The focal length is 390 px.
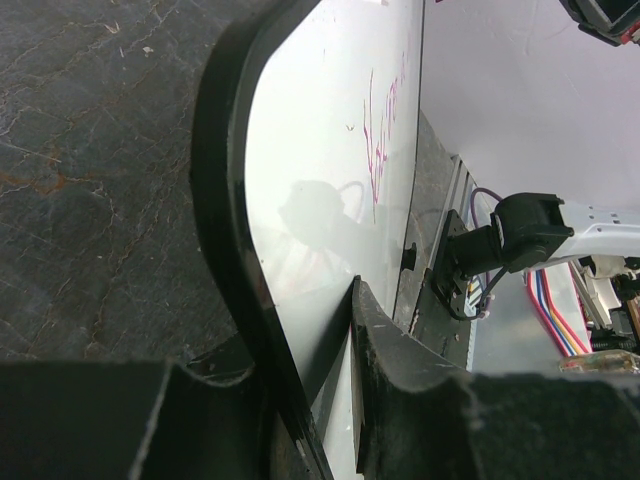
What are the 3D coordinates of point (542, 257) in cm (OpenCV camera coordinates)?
(27.0, 2.1, 48.7)

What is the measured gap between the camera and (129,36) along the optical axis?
27.8cm

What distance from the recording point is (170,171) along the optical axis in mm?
267

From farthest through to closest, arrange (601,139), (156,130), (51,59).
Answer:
(601,139) > (156,130) > (51,59)

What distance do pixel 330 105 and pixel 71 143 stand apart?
187 mm

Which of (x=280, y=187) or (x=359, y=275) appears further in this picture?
(x=359, y=275)

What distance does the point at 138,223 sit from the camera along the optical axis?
0.236 meters

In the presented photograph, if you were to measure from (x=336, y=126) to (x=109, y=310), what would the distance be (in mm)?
166

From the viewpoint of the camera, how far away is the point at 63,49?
0.238 m

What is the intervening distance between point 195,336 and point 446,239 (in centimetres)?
42.6

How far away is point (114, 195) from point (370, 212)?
15.6cm

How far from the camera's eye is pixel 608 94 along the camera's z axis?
2.151 ft

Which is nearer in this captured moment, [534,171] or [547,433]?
[547,433]

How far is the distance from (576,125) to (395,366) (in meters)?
0.801

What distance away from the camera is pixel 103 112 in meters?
0.243

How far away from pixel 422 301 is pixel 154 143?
0.340 metres

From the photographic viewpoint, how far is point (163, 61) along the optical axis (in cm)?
29.4

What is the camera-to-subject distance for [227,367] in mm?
81

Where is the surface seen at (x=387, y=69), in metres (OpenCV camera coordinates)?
(0.030, -0.085, 0.194)

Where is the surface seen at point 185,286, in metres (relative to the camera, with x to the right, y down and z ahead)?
(-0.089, 0.029, 0.246)

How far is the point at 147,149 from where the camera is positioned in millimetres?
259

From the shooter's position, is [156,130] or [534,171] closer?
[156,130]

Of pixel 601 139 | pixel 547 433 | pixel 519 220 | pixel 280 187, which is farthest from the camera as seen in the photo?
pixel 601 139
